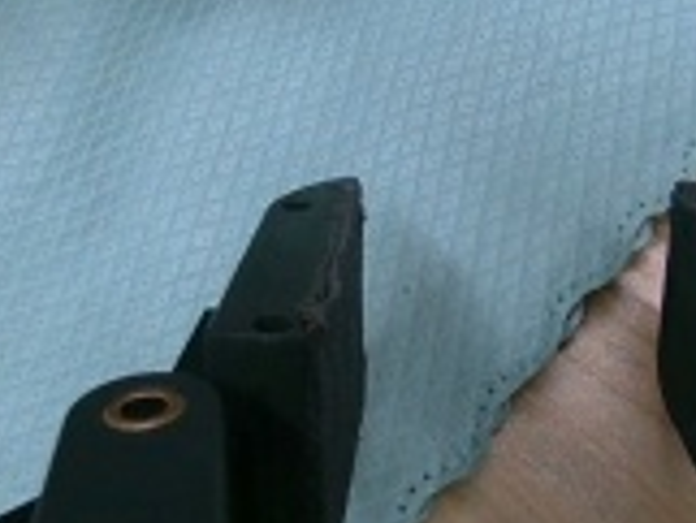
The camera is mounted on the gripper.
[request] How far away does the point at column 244, row 356 sit from the point where this was shot in m?
[reply] approximately 0.071 m
[request] What depth does the camera see the point at column 300, row 507 at in m?
[reply] approximately 0.073 m
[request] Which is nearer in depth, the point at column 460, row 330 or the point at column 620, row 19?
[reply] the point at column 460, row 330
[request] What's the camera's distance to the point at column 131, row 153 in m?
[reply] approximately 0.130 m
[request] depth from camera for the point at column 641, row 239
Report lengths in m.
[reply] approximately 0.111 m
